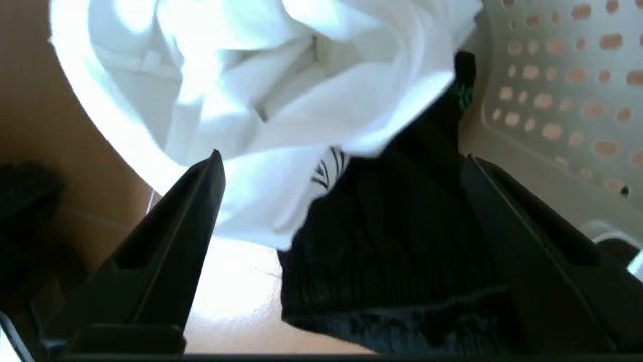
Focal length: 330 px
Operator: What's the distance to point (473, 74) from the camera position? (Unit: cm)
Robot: 49.3 cm.
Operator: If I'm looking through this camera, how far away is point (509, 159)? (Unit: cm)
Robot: 42.5 cm.
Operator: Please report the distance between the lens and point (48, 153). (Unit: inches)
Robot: 21.2 in.
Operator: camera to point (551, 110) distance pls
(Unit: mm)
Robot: 398 mm.
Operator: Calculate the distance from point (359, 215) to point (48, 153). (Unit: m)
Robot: 0.559 m.
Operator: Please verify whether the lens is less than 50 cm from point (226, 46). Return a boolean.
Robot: True
